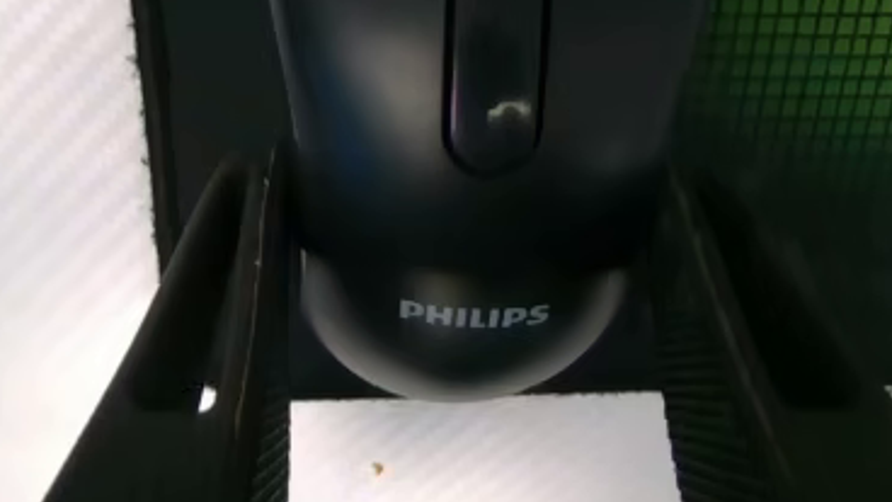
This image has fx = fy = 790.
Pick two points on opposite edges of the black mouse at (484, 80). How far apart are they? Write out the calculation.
Actual size: about 5.0 cm
Opposite edges: (287, 80), (679, 80)
Size in pixels = 679 - 287 = 392 px
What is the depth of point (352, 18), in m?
0.091
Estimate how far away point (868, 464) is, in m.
0.072
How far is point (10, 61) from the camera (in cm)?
13.4
